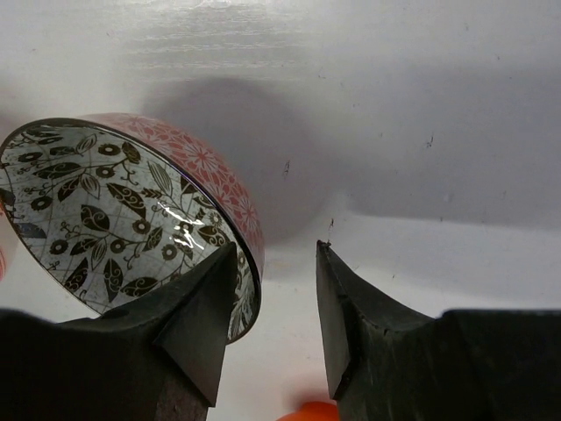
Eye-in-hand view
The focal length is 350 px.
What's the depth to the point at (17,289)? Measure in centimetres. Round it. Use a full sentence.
In this image, the depth of the point at (17,289) is roughly 33 cm.
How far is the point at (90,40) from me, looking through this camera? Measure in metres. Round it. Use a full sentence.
The camera is separated from the point at (90,40) by 0.15 m.
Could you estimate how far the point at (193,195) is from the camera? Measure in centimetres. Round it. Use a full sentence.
From the lens, the point at (193,195) is about 17 cm away.
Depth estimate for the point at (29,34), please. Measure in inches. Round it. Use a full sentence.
The distance from the camera to the point at (29,34) is 6 in.
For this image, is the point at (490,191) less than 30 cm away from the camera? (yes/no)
yes
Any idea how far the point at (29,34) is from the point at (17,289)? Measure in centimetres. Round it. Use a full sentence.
The segment joining the point at (29,34) and the point at (17,289) has a length of 27 cm.
